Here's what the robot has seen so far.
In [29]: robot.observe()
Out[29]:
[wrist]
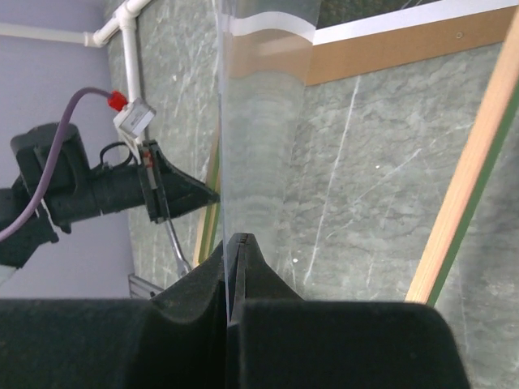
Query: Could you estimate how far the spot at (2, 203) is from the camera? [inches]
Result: Around 14.9 inches.
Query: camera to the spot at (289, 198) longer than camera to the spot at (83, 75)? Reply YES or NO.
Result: NO.
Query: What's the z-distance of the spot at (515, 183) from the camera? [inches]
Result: Around 10.7 inches.
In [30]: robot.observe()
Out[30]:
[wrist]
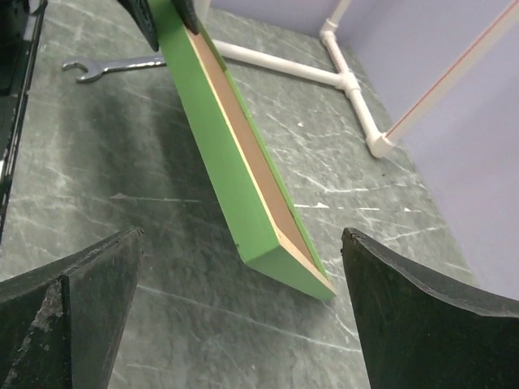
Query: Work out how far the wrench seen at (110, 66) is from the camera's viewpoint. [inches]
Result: Around 21.1 inches.
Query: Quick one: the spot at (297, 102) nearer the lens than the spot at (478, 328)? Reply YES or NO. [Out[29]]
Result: NO.
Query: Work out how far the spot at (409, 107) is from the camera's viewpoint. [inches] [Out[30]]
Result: Around 30.7 inches.
